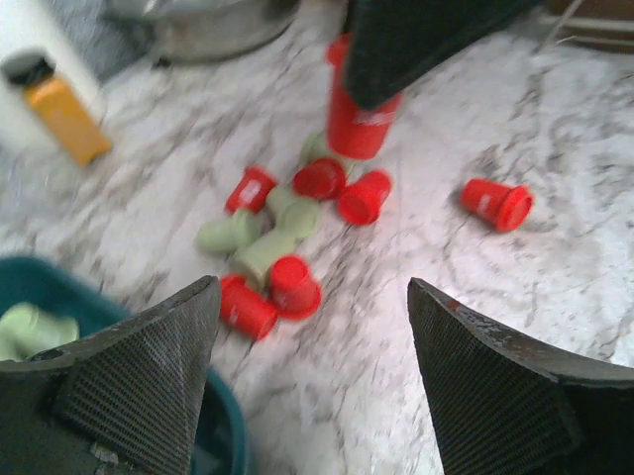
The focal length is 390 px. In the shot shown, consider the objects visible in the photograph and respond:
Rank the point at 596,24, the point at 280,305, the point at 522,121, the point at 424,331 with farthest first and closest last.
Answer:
the point at 596,24 > the point at 522,121 > the point at 280,305 > the point at 424,331

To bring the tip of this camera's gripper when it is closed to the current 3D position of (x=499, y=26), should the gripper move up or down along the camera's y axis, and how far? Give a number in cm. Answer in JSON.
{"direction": "up", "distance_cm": 7.9}

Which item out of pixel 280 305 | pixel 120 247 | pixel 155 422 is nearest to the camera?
pixel 155 422

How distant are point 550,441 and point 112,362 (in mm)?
77

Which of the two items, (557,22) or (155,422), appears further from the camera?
(557,22)

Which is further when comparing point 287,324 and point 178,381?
point 287,324

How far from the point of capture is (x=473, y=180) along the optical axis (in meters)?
0.299

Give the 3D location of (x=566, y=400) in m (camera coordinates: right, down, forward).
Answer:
(0.035, 0.023, 0.055)

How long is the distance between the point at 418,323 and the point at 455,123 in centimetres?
29.8

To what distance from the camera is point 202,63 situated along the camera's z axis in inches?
20.27

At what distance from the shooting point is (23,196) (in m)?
0.396

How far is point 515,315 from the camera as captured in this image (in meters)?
0.255

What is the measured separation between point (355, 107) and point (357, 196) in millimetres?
152

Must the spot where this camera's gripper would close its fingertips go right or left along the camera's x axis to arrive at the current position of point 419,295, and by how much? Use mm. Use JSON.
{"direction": "right", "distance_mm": 41}

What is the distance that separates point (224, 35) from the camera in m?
0.467

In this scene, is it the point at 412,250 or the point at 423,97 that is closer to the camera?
the point at 412,250

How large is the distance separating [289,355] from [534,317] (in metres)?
0.163

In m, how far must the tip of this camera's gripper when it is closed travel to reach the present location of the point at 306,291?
0.102

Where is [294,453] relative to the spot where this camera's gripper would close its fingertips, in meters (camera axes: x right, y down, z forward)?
(-0.006, 0.106, 0.073)

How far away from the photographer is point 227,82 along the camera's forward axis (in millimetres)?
478

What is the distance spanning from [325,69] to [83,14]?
358mm

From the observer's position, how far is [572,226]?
0.290 meters

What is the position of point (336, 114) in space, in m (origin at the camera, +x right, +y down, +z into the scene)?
(0.008, -0.048, 0.150)

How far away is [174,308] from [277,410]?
158 millimetres

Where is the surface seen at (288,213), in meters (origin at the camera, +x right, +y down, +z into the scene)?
(-0.021, -0.019, 0.292)

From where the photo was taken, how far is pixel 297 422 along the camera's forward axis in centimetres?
23.3

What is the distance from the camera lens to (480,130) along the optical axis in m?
0.366
